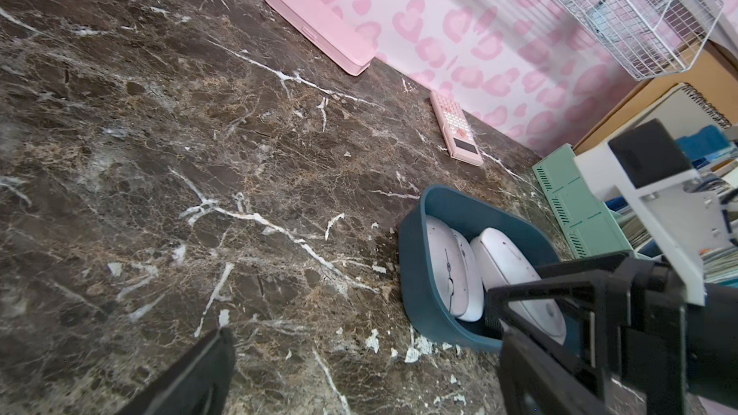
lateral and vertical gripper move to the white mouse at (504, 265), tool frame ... 107 millimetres to the right and 67 millimetres down
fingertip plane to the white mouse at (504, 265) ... 107 millimetres
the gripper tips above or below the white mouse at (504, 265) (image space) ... below
